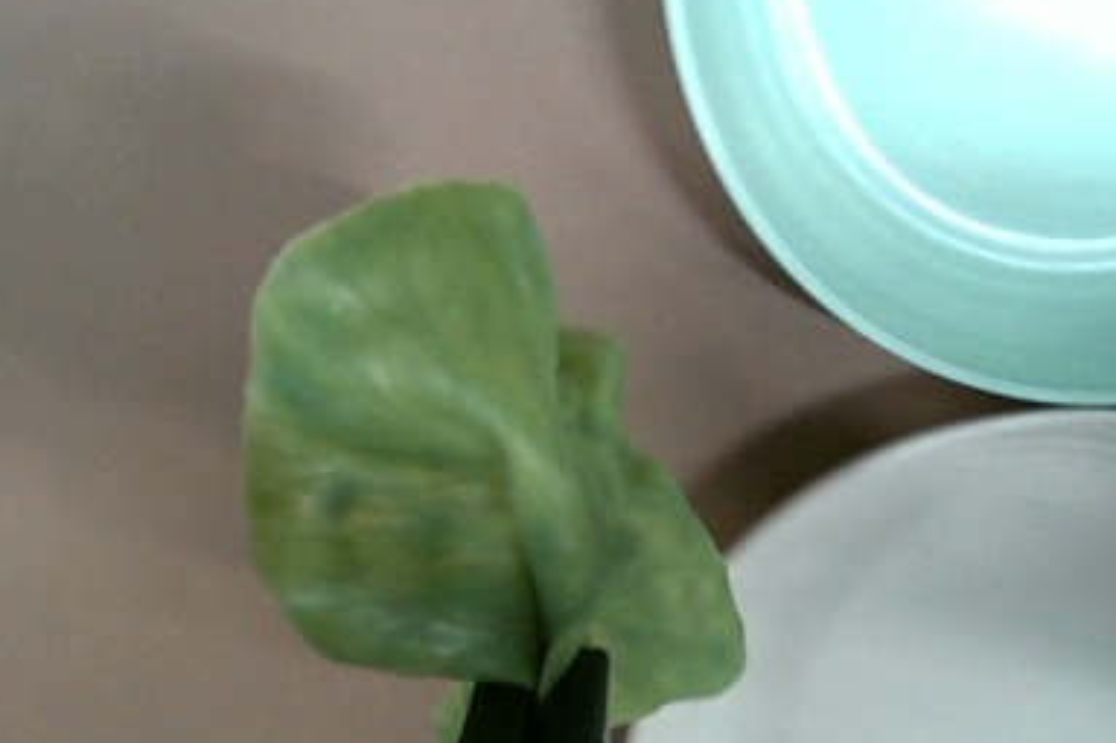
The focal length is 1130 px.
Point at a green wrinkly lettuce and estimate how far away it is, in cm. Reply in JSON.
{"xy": [450, 455], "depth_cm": 14.8}
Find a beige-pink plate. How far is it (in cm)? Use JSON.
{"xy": [1105, 715], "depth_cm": 29.7}
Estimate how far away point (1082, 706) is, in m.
0.295
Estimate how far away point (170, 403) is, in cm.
25.9
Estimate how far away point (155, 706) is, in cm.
28.6
